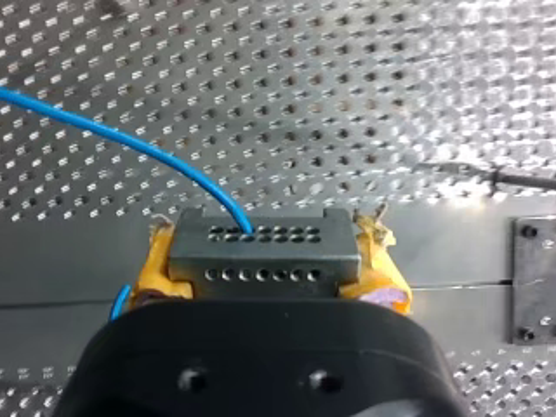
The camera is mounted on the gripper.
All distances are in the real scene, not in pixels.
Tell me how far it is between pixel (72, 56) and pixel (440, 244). 30.9 centimeters.
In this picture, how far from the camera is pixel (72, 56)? 37.9 centimeters.
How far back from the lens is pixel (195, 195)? 39.4 centimeters.
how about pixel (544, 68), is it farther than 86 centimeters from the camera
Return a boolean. False
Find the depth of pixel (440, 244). 40.4 centimeters.
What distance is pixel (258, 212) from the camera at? 39.8 centimeters.
